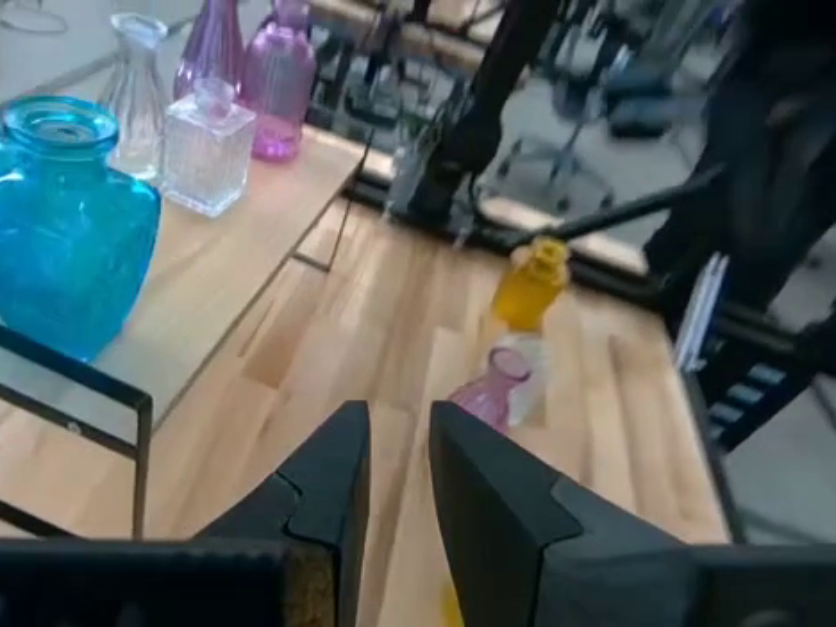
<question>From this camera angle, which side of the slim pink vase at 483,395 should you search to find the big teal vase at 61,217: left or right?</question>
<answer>Left</answer>
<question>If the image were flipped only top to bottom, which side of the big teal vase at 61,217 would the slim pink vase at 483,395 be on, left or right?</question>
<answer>Right</answer>
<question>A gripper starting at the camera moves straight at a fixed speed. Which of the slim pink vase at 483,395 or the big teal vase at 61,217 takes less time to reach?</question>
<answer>The big teal vase</answer>
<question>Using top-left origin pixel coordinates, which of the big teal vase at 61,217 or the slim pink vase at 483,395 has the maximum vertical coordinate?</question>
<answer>The slim pink vase</answer>
